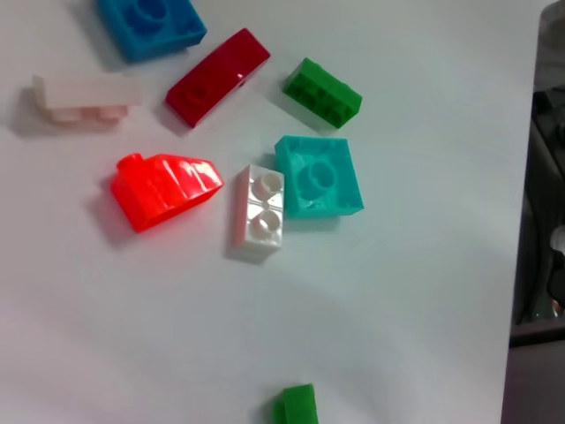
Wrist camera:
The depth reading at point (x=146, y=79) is 20.5 centimetres.
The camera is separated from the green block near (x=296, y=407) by 18.5 centimetres.
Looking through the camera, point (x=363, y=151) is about 24.8 centimetres away.
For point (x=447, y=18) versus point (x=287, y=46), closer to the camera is point (x=287, y=46).
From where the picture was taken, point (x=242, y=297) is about 19.5 centimetres away.
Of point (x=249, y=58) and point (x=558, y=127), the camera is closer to point (x=249, y=58).
